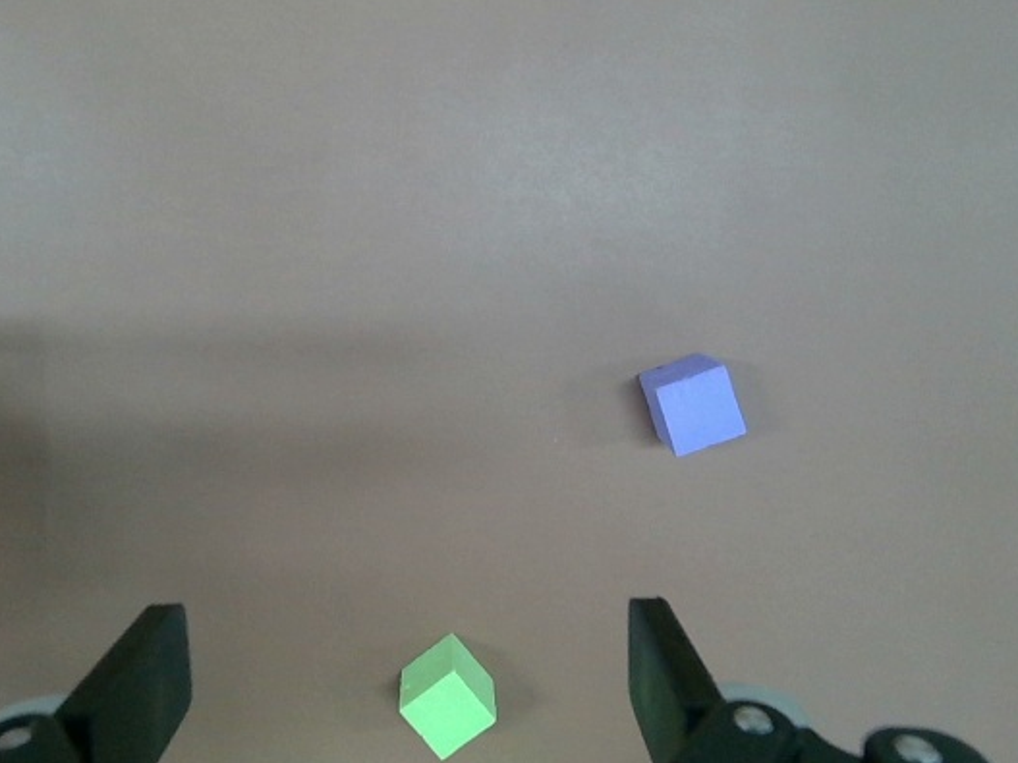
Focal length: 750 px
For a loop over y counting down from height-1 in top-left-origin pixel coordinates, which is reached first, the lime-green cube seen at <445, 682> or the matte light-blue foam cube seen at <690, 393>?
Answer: the lime-green cube
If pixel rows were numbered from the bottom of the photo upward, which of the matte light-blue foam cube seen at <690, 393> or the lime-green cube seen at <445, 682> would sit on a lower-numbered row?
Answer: the lime-green cube
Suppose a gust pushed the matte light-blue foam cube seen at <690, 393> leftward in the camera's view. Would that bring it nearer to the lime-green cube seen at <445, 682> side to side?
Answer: yes
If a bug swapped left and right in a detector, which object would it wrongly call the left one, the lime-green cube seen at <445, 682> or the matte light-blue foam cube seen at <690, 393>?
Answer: the matte light-blue foam cube
